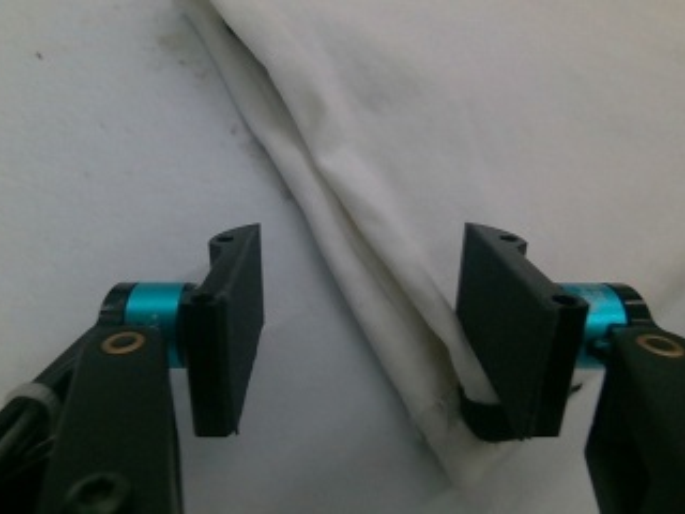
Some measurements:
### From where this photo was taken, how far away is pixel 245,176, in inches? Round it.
Roughly 5 in from the viewpoint.

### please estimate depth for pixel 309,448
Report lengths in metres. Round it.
It's roughly 0.10 m from the lens.

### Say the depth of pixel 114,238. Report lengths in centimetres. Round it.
Looks like 12 cm.

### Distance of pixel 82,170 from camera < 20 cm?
yes

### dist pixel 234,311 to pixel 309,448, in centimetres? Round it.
roughly 4 cm

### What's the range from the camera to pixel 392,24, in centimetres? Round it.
17 cm from the camera.

